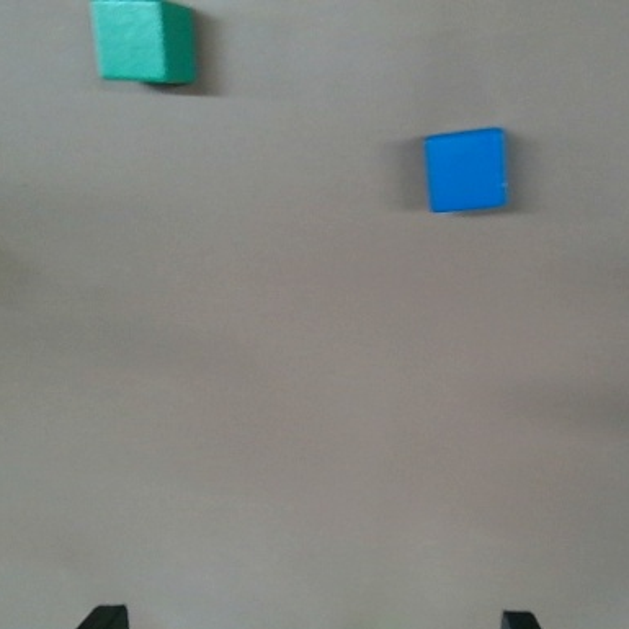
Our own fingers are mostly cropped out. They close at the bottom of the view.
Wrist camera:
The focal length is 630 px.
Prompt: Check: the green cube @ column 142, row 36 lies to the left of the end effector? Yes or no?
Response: Yes

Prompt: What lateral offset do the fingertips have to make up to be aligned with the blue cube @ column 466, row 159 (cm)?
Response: right: 8.1

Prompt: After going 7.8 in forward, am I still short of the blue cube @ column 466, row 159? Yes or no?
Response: Yes

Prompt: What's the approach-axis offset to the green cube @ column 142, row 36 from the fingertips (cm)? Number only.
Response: 28.6

